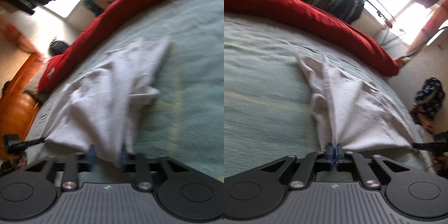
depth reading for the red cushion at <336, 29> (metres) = 0.509
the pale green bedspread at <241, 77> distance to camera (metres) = 0.143
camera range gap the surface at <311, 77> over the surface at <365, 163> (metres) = 0.132
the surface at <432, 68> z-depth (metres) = 1.324
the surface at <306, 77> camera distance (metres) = 0.235
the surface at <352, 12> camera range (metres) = 1.092
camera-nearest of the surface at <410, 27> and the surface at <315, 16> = surface at <315, 16>
